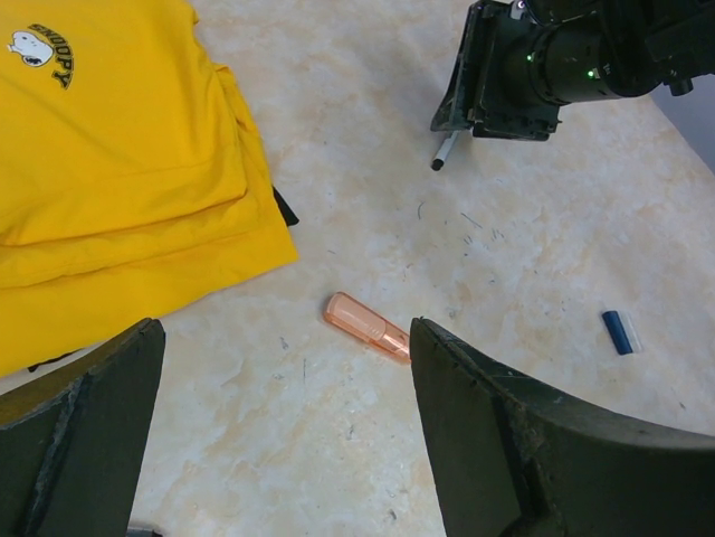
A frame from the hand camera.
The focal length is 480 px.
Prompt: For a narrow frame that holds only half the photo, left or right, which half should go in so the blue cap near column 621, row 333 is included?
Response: right

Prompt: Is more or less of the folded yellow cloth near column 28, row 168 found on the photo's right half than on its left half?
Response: less

